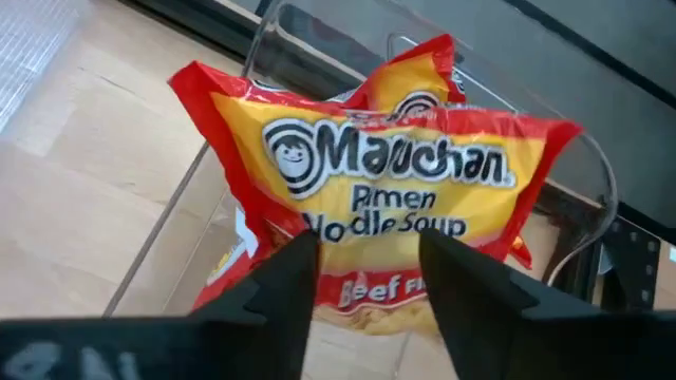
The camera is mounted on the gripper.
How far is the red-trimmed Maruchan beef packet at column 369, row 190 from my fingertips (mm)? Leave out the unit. 19
